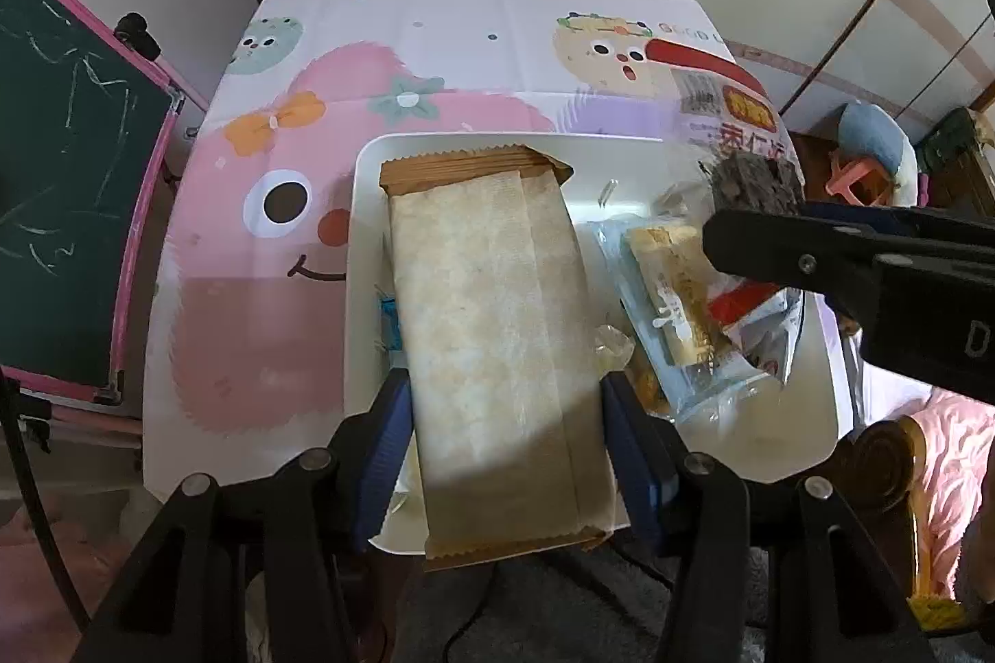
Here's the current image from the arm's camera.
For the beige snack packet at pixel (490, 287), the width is 2.0 inches.
